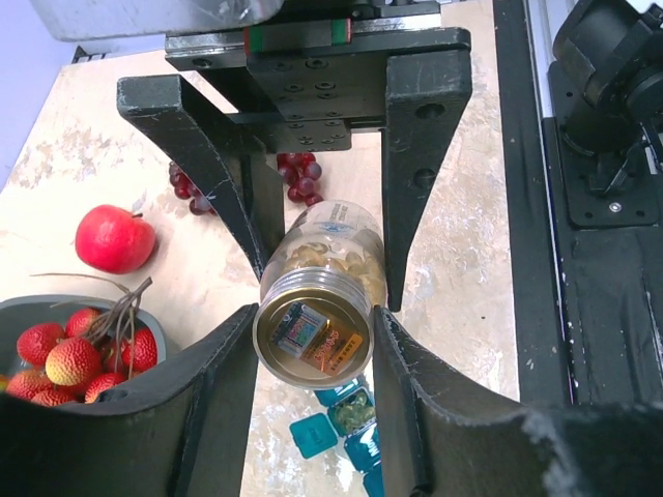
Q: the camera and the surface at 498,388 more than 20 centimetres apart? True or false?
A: True
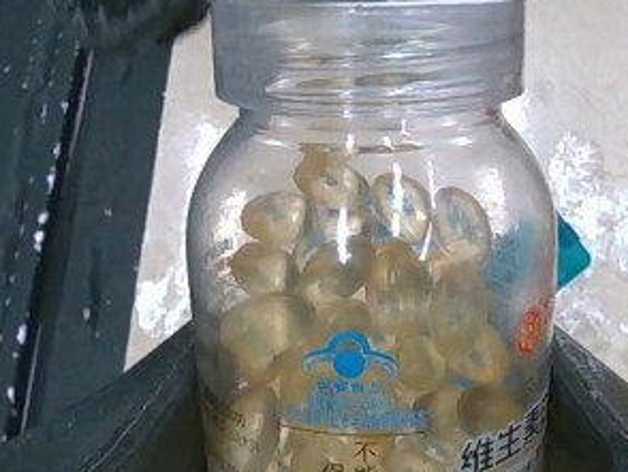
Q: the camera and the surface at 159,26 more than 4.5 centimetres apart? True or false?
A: True
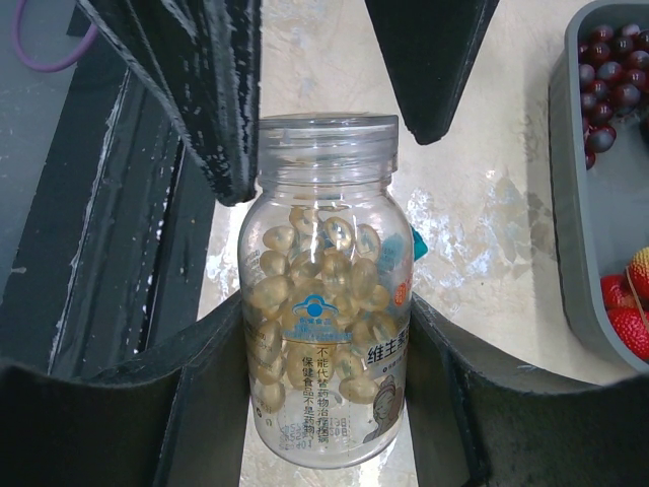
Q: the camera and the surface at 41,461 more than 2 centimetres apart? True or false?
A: True
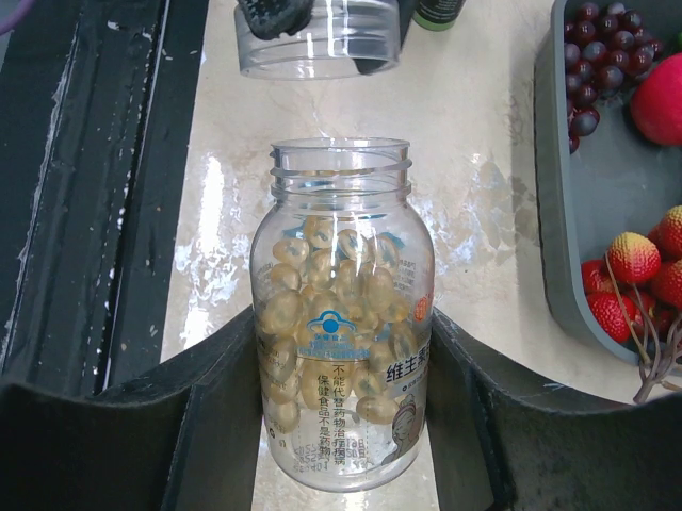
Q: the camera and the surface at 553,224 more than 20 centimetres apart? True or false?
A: True
